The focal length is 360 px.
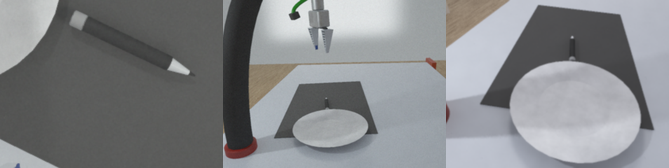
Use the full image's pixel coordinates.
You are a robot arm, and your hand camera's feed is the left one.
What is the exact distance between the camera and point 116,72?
37.0cm

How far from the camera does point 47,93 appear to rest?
0.39m

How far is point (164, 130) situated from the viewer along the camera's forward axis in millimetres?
389

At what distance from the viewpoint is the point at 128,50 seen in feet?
1.13

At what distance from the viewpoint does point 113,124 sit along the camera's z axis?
0.39 metres

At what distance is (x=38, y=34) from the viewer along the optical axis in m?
0.34
